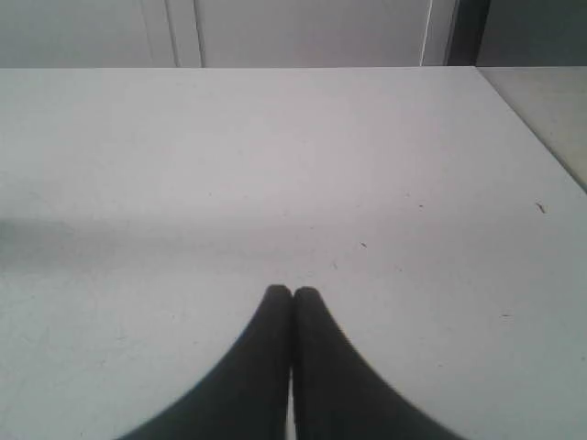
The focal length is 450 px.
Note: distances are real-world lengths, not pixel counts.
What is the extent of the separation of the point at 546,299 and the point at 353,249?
14.3 cm

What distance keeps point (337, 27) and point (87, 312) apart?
68.7 cm

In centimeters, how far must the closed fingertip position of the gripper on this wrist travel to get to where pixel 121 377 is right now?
20.9

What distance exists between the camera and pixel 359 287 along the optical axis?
340 millimetres

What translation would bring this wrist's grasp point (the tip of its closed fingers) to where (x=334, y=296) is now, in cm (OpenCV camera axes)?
(3.2, 3.9, 21.3)

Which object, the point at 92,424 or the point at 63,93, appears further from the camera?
the point at 63,93

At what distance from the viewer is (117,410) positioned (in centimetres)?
26.6

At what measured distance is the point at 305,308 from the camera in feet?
0.339

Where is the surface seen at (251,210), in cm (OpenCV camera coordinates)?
(-3.7, 0.9, 41.7)

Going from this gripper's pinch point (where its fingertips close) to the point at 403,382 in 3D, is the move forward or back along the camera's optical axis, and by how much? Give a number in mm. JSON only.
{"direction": "forward", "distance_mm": 157}

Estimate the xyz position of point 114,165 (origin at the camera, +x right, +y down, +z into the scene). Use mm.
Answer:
(-188, -37, 481)

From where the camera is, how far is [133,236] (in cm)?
38.9

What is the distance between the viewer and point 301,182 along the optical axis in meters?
0.452

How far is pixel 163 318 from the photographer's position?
318 millimetres

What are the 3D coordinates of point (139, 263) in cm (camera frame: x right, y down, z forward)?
(-12.2, 5.0, 36.2)

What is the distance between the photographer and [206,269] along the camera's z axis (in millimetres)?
357

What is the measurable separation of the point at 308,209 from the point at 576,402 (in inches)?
9.48

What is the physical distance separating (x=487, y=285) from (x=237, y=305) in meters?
0.187

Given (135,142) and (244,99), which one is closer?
(135,142)

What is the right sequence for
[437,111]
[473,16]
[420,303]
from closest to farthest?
[420,303]
[437,111]
[473,16]

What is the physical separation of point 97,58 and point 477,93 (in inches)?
26.17

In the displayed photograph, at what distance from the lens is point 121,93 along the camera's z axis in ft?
2.059

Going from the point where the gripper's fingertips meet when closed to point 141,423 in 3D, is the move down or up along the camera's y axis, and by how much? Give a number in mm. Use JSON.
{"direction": "down", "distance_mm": 95}

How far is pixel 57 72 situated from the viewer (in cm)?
69.0

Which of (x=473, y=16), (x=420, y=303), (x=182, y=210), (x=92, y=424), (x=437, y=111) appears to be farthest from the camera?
(x=473, y=16)

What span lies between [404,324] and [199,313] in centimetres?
14.3

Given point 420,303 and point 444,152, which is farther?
point 444,152
